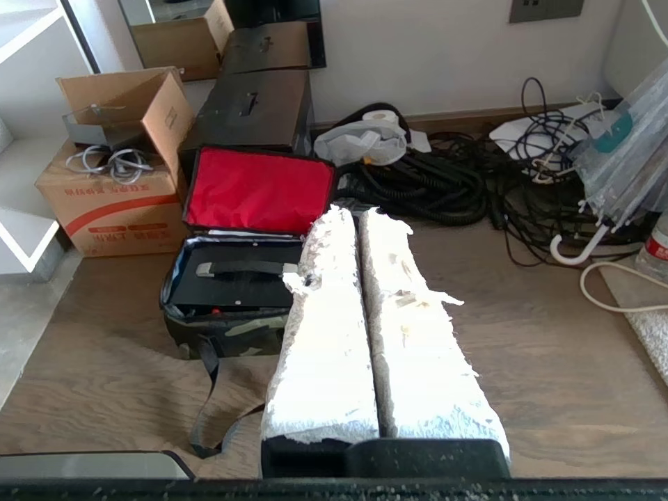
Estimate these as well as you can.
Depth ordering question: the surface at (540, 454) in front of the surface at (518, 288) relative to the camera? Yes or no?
Yes
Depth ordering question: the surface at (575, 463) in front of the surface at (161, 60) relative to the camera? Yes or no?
Yes
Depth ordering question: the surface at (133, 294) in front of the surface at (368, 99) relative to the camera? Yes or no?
Yes
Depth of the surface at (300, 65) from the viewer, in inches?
47.3
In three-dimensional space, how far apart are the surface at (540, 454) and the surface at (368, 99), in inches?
38.9
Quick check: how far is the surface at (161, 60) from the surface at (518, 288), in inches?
43.5
